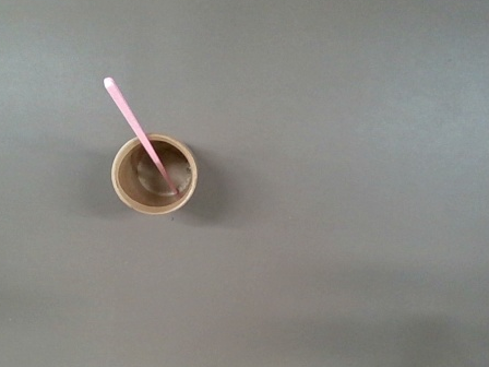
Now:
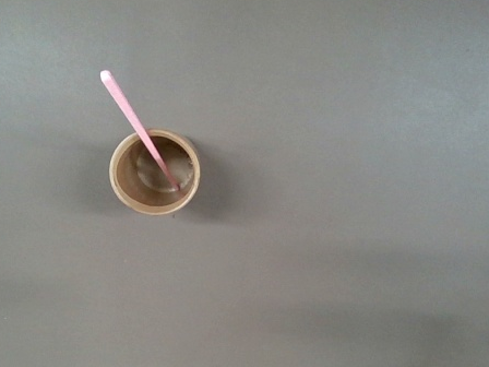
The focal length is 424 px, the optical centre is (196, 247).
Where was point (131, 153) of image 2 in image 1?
[132, 158]
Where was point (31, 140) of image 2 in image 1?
[36, 147]
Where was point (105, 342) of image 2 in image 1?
[107, 342]
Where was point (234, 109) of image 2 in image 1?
[229, 117]
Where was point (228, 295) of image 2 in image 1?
[226, 295]
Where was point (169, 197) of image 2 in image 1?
[168, 199]
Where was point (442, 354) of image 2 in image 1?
[434, 352]
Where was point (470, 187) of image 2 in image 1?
[457, 189]
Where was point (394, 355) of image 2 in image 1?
[388, 353]
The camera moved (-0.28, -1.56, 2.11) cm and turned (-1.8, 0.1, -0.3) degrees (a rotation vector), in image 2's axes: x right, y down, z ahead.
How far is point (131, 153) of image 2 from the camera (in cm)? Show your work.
In image 1: (132, 158)
Lens distortion: small
Corrected for the turn = (132, 158) rotated by (1.8, -0.1, 0.3) degrees = (131, 144)
Disparity in y = 144 - 153 = -9 px, too small to triangulate
Estimated depth ≈ 43.7 cm
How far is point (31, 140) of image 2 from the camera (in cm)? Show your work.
In image 1: (36, 147)
Lens distortion: small
Corrected for the turn = (36, 147) rotated by (1.8, -0.1, 0.3) degrees = (34, 132)
Disparity in y = 132 - 140 = -8 px, too small to triangulate
Estimated depth ≈ 51.0 cm
